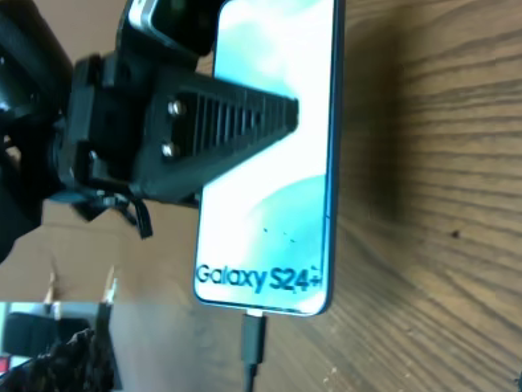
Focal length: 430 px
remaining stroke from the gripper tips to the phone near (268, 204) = 0.098 m.
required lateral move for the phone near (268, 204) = Left.
